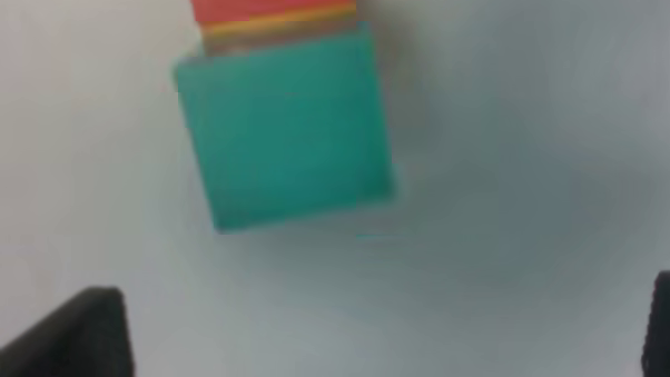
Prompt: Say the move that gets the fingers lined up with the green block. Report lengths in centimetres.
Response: Left by 1.7cm and up by 2.3cm

